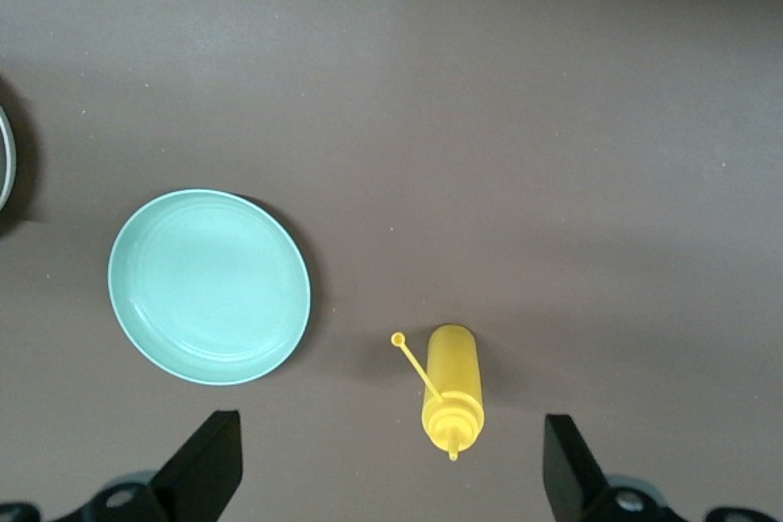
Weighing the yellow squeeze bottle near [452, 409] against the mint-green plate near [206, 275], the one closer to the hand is the yellow squeeze bottle.
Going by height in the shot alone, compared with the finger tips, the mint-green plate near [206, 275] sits higher.
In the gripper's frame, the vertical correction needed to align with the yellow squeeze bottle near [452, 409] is 9.3 cm down.
